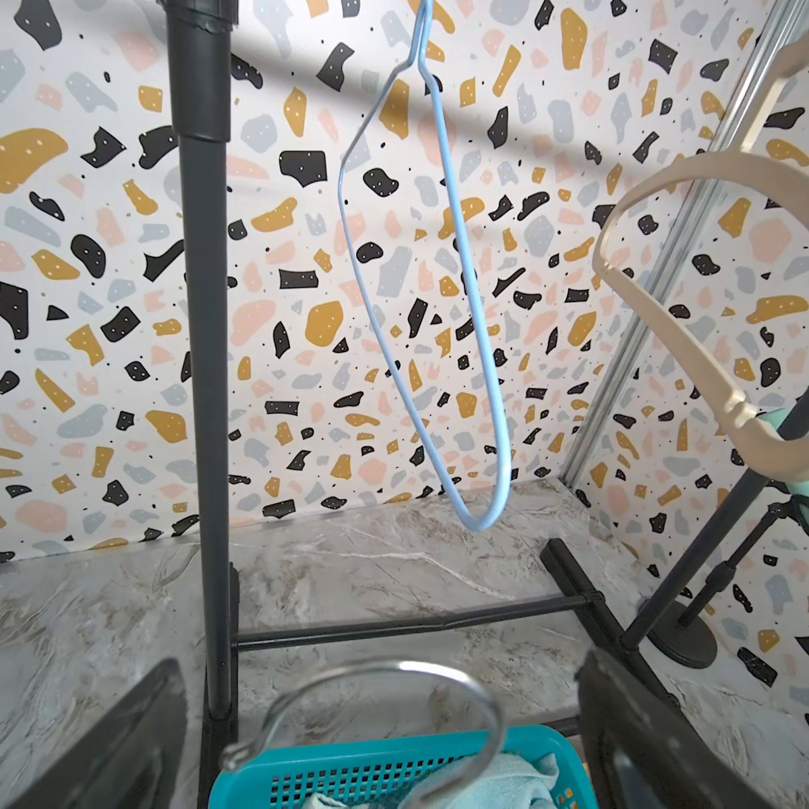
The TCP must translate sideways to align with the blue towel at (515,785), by 126 millimeters right.
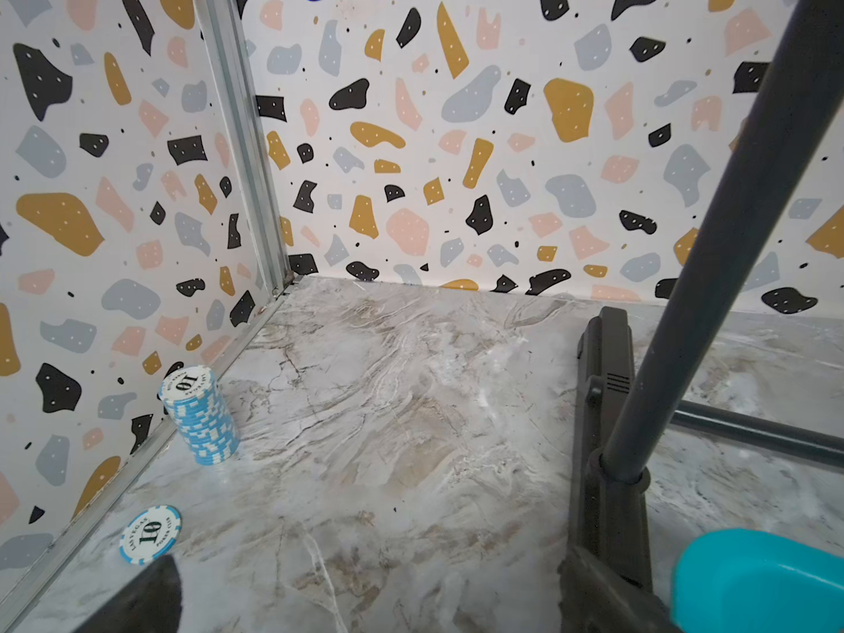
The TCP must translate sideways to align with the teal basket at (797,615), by 140 millimeters right.
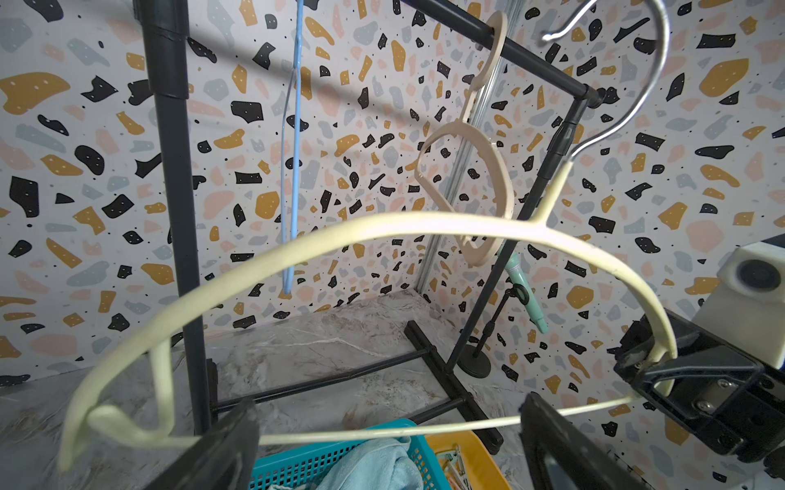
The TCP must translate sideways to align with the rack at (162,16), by 163 millimeters left.
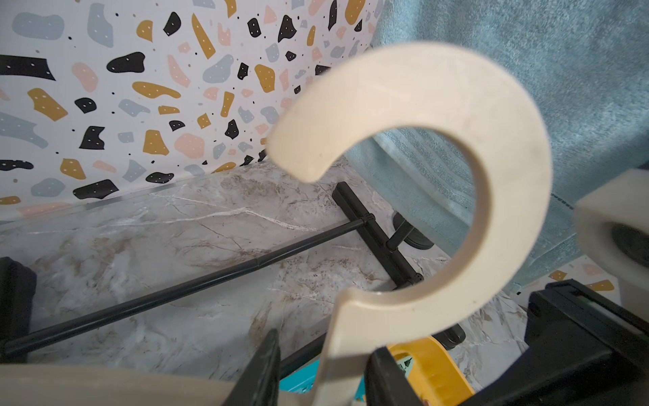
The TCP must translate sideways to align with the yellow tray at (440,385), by 184 millimeters right.
